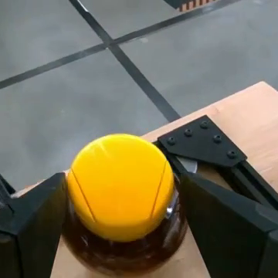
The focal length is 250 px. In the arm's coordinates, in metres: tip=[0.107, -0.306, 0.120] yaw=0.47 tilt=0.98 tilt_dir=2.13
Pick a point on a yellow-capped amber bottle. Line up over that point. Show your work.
Yellow-capped amber bottle: pixel (121, 202)
Going straight down, the gripper lands at: (127, 182)
Gap right in the image ~ -0.004 m
Gap up in the image ~ -0.012 m
Image right, in the arm's axes = (cos(yaw), sin(yaw)) = (cos(0.47), sin(0.47)) = (0.892, 0.453)
Image up, in the arm's axes = (-sin(yaw), cos(yaw)) = (-0.453, 0.892)
Move = gap right * image right + gap up * image up = -0.004 * (0.892, 0.453) + (-0.012) * (-0.453, 0.892) = (0.002, -0.013) m
New position = tip + move = (0.107, -0.306) + (0.002, -0.013) = (0.109, -0.319) m
Distance to move = sqrt(0.002**2 + (-0.013)**2) = 0.013 m
Already lined up (within 0.02 m)? 0.013 < 0.02, so yes
